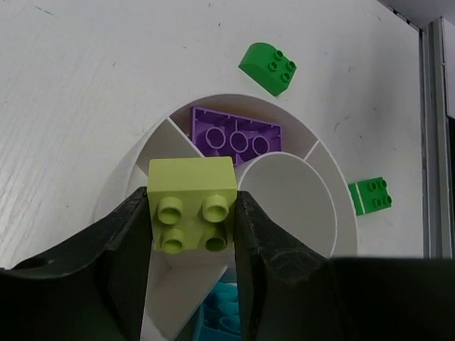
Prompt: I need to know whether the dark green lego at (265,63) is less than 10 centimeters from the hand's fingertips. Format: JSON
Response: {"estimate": false}

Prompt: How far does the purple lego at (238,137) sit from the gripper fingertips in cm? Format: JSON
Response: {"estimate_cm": 7.9}

